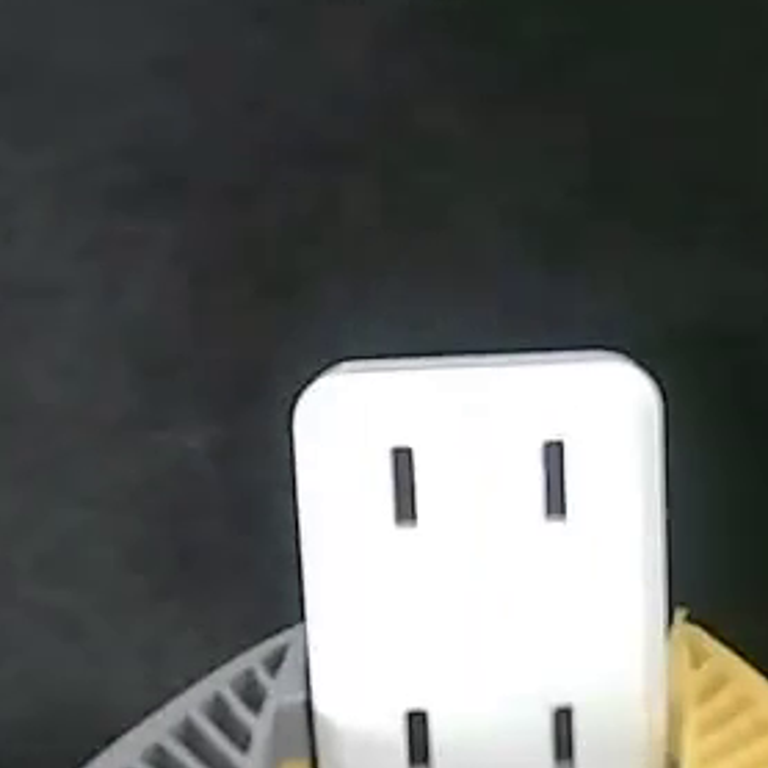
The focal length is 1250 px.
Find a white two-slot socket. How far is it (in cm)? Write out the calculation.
Position in the image: (482, 493)
Edges: (309, 675), (663, 664)
Size in pixels = sqrt((663 - 309)^2 + (675 - 664)^2) = 354 px
True size ≈ 3.1 cm
Distance = focal length * true size / size in pixels = 1250 * 3.1 / 354 = 10.9 cm
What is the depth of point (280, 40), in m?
0.117
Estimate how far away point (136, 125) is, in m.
0.120
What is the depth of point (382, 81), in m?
0.117
